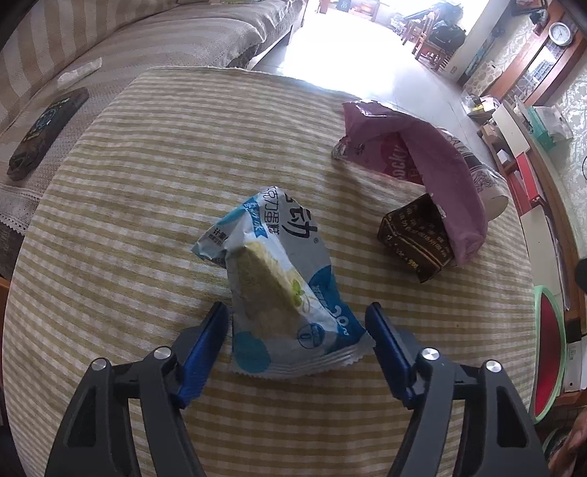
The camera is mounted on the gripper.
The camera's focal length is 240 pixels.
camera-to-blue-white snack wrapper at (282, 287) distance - 3.6 in
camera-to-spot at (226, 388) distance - 4.0 in
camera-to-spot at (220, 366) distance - 4.2 in
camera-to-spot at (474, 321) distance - 5.7 in
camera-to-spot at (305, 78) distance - 40.8 in
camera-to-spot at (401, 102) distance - 45.2 in
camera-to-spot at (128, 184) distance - 5.4 in
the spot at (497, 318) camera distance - 6.0 in
